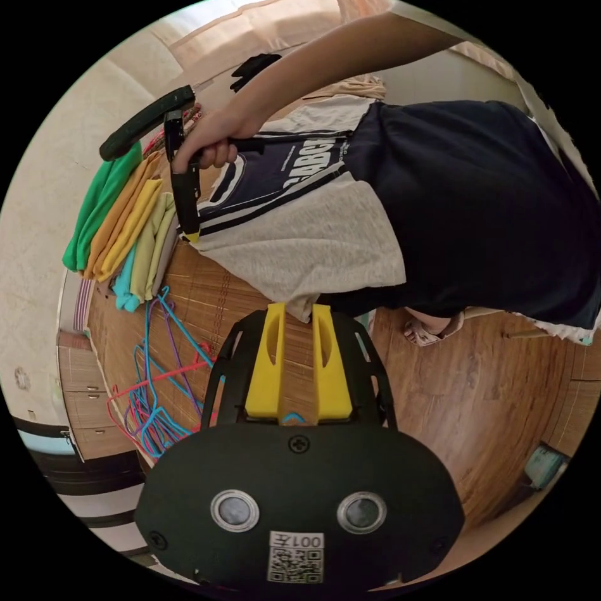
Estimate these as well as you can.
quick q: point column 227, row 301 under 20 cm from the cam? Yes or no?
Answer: no
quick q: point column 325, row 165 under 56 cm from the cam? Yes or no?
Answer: yes
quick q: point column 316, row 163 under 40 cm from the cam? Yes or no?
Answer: yes
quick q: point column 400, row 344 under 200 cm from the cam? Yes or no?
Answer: yes
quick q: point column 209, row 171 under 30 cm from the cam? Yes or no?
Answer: no
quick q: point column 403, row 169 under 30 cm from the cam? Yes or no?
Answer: yes
